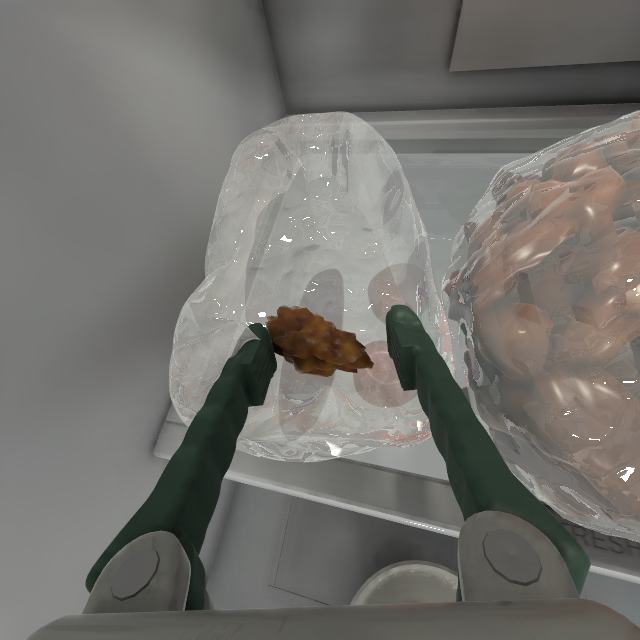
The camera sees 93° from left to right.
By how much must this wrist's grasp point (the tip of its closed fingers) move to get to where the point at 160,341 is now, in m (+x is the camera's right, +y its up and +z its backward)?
(-0.099, 0.000, -0.001)

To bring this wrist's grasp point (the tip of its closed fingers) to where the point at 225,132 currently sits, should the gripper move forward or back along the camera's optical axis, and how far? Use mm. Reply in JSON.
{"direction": "forward", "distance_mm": 39}

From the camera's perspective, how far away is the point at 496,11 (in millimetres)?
216

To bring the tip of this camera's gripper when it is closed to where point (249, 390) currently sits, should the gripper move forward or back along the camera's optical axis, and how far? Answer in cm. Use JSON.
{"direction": "back", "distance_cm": 3.0}

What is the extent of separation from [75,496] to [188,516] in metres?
0.094

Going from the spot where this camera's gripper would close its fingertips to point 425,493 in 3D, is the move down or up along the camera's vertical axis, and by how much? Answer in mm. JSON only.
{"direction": "down", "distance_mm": 74}

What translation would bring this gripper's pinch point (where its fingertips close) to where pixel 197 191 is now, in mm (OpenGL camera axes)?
(-84, 95, -17)

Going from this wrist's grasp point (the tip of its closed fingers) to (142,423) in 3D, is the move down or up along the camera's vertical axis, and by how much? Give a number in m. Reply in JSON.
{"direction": "down", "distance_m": 0.046}

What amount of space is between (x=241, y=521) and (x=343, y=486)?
18.7 cm

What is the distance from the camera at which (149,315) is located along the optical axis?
16.6 cm

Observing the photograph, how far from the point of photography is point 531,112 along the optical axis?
0.840ft

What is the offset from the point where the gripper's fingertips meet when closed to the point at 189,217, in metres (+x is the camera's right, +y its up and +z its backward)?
(-0.087, 0.077, -0.012)

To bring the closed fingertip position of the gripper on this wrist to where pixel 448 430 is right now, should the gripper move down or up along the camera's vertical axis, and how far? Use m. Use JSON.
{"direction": "down", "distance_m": 0.021}

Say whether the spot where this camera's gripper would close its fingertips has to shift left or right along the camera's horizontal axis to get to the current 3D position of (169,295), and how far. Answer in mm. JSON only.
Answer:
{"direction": "left", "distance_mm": 95}

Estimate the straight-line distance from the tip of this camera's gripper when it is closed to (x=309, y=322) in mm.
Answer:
16

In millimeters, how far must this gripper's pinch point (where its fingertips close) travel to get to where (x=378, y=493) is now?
83

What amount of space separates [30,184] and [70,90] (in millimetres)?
41

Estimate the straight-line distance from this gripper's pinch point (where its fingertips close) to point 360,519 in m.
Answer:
0.196

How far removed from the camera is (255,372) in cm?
14.5

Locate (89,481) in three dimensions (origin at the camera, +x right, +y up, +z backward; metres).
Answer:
(-0.109, -0.076, -0.142)
